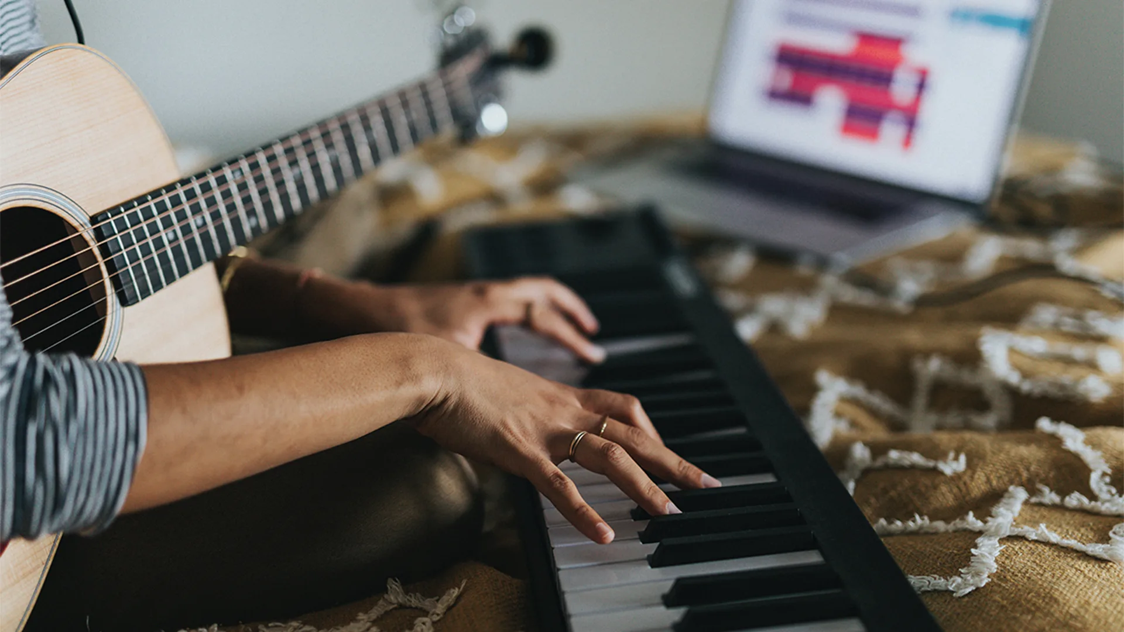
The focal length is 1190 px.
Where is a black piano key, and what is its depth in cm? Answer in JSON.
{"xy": [751, 585], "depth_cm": 59.0}
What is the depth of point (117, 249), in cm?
67.7
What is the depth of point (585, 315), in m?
0.86
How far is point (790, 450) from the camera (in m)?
0.69
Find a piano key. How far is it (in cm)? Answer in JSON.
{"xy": [671, 572], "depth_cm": 60.3}
